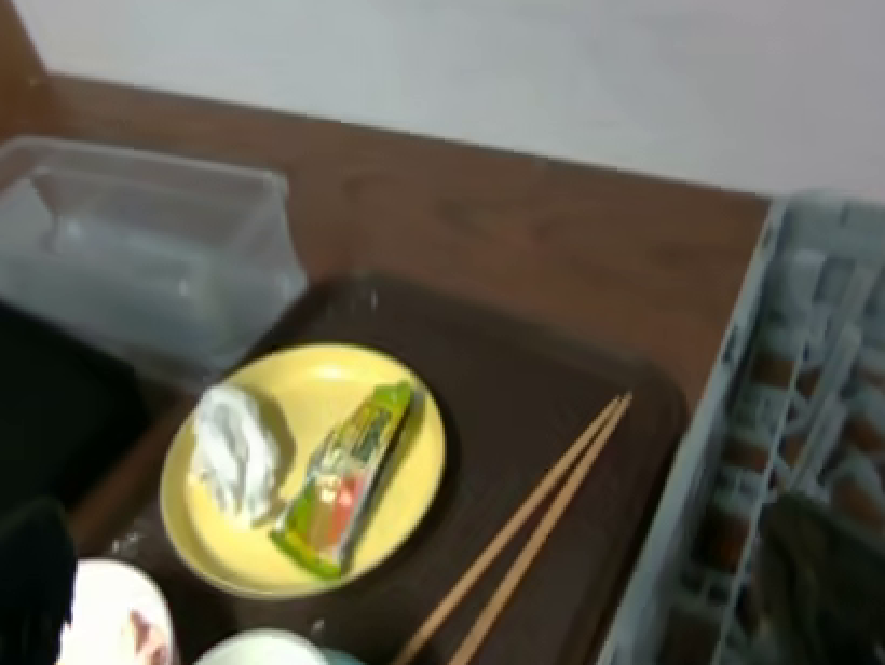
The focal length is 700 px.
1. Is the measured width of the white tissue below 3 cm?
No
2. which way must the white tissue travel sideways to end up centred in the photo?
right
